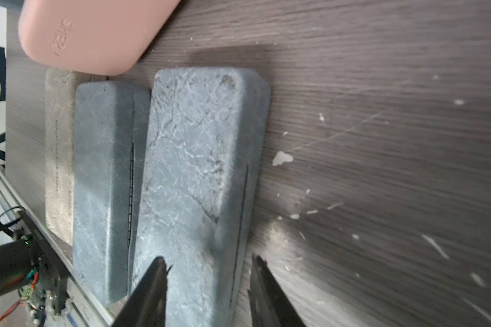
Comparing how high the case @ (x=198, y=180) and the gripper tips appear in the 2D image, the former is higher.
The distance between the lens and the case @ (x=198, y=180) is 111 mm.
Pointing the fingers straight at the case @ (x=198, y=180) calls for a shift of 8 mm left and 21 mm up.
